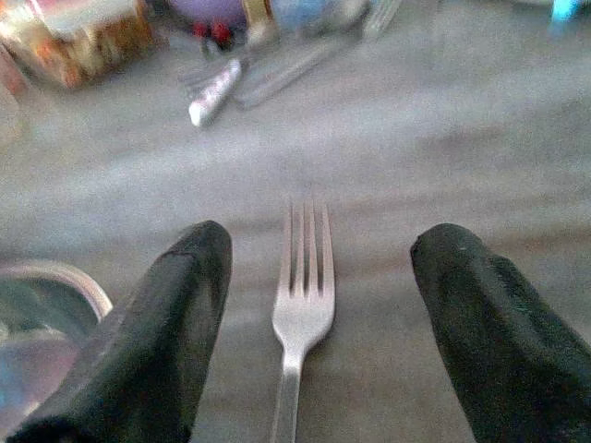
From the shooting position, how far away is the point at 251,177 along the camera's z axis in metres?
0.202

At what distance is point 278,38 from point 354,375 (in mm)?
309

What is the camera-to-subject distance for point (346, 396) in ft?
0.371

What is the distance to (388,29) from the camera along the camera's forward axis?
0.306m

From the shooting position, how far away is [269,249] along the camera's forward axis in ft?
0.529

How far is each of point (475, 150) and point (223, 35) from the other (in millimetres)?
281

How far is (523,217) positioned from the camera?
0.146 meters

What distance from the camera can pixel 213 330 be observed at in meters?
0.087

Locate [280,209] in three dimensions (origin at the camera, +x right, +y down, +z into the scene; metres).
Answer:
(-0.007, -0.004, 0.179)

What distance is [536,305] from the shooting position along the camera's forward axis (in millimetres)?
65

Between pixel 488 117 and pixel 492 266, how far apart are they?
0.151 metres

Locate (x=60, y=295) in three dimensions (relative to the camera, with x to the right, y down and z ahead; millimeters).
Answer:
(-85, 28, 135)

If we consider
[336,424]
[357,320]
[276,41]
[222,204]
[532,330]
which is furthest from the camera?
[276,41]

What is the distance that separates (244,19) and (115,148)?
0.201 meters

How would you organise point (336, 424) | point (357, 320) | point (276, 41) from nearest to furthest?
point (336, 424), point (357, 320), point (276, 41)

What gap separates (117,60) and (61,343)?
333 millimetres

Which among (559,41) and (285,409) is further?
(559,41)

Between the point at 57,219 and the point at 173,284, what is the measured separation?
0.602ft

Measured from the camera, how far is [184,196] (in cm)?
20.3

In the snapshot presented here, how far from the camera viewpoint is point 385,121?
21.4cm

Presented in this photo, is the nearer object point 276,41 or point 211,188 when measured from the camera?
point 211,188

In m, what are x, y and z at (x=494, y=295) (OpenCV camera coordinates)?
(0.036, 0.014, 0.067)

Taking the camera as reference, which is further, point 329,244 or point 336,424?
point 329,244
